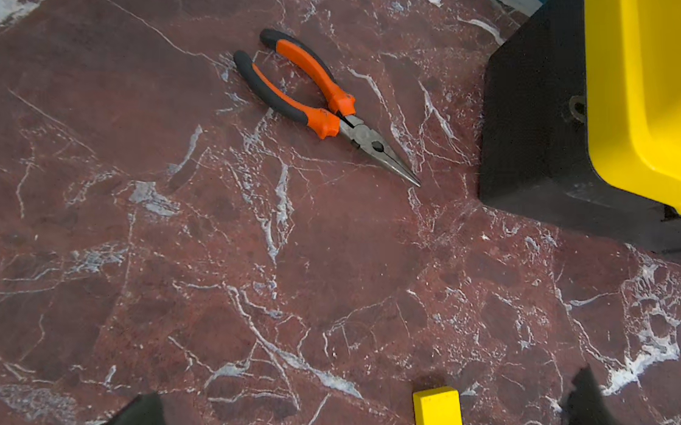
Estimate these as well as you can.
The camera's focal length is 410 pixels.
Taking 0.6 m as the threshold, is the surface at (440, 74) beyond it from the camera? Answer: Nope
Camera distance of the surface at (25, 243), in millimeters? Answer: Roughly 253 mm from the viewpoint.
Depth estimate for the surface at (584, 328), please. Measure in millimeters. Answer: That's 356 mm.
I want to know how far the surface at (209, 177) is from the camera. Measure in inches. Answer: The depth is 11.4 in.
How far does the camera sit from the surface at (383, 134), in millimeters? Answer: I'd say 335 mm.
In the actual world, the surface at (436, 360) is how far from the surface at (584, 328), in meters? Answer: About 0.148 m.
